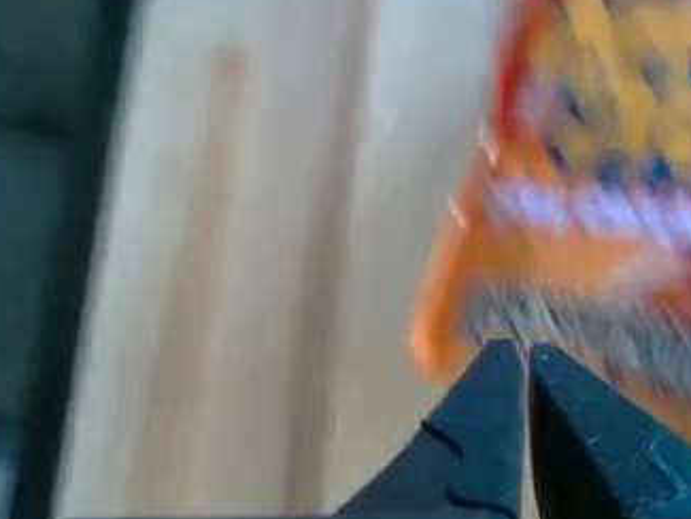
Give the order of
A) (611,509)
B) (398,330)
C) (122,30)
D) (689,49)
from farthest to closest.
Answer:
(122,30) > (398,330) > (689,49) > (611,509)

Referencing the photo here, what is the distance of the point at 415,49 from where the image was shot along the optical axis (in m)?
0.21

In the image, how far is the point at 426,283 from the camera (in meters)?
0.19

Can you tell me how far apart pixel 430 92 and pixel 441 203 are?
0.03m

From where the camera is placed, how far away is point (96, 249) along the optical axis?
9.91 inches

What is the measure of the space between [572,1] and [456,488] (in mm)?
126

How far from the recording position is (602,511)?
2.43 inches

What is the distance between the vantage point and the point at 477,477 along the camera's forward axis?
0.06m

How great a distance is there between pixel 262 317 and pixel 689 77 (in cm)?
13.6

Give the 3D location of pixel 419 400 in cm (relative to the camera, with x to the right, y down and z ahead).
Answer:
(2.0, 3.8, 18.4)

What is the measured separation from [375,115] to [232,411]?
9.8 centimetres

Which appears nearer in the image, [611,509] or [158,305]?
[611,509]

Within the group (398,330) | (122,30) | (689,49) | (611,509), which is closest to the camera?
(611,509)

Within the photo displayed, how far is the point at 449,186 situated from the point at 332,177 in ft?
0.13

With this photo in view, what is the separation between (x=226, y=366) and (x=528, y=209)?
0.11 metres

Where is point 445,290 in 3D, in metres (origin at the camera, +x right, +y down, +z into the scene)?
(0.022, 0.007, 0.148)

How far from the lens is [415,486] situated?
2.46 inches

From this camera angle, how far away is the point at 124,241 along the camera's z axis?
24.6cm

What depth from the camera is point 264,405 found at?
20.8 centimetres

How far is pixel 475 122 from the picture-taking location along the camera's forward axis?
191 millimetres

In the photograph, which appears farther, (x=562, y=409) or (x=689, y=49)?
(x=689, y=49)

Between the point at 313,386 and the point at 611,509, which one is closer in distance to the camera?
the point at 611,509

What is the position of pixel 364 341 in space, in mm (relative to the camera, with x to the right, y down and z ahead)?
(6, 23, 196)
